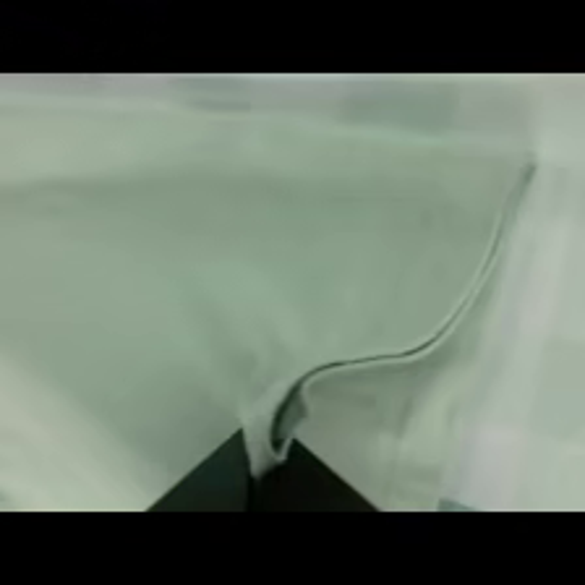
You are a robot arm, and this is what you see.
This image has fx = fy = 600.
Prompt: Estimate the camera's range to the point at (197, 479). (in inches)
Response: 5.7

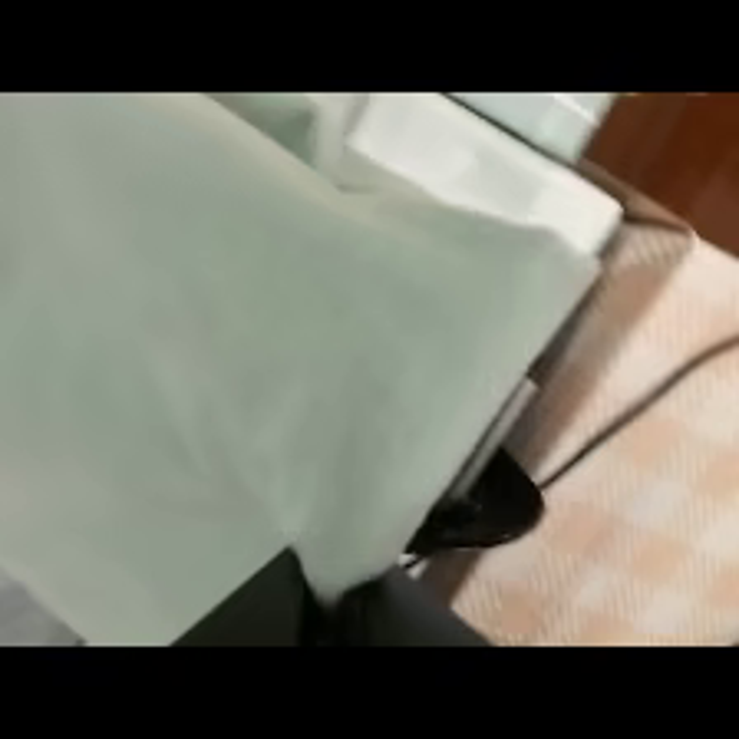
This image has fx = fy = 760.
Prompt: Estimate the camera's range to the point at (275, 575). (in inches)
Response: 6.4

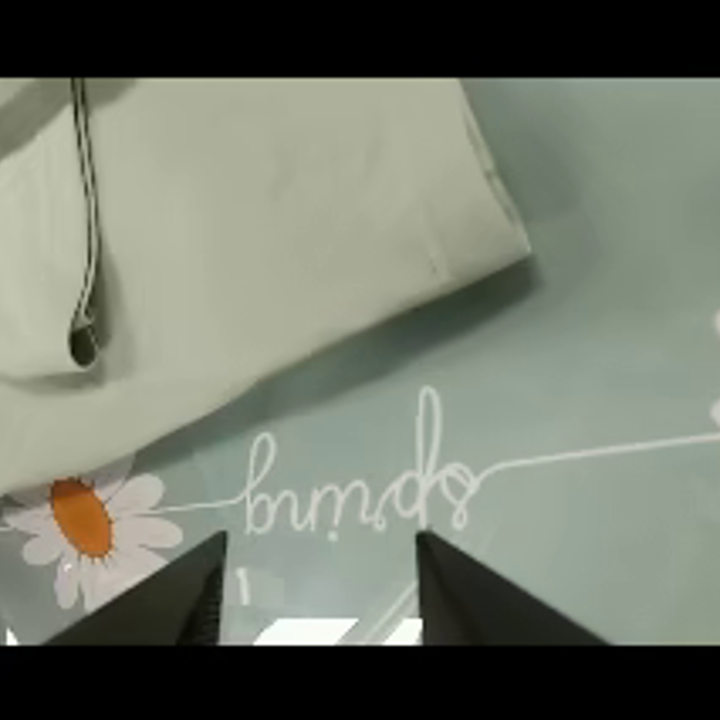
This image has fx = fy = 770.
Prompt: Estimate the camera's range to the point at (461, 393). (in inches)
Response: 9.2

